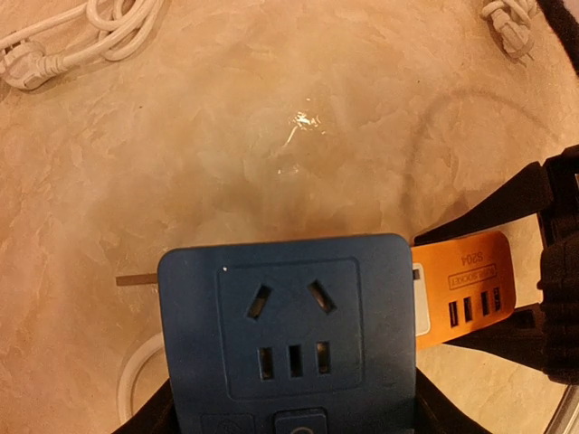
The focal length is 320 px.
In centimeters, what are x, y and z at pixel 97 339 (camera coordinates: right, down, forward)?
(-10.4, 6.5, 14.1)

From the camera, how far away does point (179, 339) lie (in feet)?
0.205

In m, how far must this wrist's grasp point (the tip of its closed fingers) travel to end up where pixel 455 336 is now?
0.090

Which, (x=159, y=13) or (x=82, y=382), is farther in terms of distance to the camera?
(x=159, y=13)

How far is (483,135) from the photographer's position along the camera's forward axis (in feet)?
0.654

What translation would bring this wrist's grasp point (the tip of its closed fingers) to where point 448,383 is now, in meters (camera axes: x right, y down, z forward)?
(0.098, 0.053, 0.071)

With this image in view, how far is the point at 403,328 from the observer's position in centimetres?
6.8

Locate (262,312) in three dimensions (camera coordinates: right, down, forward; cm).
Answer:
(-0.6, 2.0, 6.5)

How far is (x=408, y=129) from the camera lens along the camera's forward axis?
7.42 inches

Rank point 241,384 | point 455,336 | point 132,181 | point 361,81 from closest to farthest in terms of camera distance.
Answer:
1. point 241,384
2. point 455,336
3. point 132,181
4. point 361,81

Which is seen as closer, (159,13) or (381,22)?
(159,13)

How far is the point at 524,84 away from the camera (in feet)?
0.725

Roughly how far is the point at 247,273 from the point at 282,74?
15.3cm

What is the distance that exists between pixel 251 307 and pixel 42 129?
18.7 cm

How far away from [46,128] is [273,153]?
146 mm

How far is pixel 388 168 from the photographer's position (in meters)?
0.181

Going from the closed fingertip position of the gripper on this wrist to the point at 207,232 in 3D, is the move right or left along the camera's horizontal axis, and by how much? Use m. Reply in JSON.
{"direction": "left", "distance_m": 0.044}

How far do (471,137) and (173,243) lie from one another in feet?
0.672

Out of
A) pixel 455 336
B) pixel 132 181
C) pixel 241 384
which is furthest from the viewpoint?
pixel 132 181

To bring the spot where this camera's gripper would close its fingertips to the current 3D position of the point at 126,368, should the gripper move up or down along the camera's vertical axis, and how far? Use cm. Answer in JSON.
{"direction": "down", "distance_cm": 2.9}

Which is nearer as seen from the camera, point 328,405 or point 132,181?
point 328,405

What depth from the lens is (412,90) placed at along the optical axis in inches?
7.67

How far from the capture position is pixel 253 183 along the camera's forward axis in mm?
168

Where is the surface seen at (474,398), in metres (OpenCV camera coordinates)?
(0.123, 0.121, 0.166)

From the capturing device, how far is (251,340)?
0.209 ft

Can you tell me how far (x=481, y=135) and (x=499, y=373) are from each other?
172 millimetres

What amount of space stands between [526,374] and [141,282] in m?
0.270
